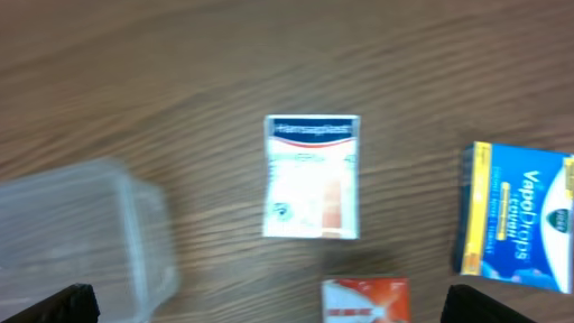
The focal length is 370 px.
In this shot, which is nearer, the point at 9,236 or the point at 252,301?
the point at 252,301

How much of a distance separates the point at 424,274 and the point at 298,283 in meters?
0.11

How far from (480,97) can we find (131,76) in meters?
0.35

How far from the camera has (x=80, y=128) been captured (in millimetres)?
372

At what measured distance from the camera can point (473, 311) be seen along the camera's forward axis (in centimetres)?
8.3

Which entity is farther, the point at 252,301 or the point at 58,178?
the point at 58,178

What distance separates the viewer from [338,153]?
0.31 metres

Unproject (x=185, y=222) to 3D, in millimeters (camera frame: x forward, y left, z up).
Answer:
(351, 100, -60)

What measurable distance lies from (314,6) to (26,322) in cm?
37.0

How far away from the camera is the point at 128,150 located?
1.197ft

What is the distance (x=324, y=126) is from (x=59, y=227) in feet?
0.94

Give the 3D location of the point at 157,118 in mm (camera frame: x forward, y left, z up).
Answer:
(368, 133, 44)

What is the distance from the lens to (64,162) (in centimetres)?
36.8

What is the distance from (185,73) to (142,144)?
8.5cm

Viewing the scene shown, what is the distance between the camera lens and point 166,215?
1.157 feet

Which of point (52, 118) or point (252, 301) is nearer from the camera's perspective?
point (252, 301)

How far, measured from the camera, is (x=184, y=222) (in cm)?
35.1

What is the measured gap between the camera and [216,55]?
37.4 centimetres

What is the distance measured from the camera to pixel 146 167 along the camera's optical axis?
36.1 centimetres

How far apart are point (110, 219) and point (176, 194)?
7.3cm

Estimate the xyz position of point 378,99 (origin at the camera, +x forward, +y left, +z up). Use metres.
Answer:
(0.356, -0.087, 0.060)
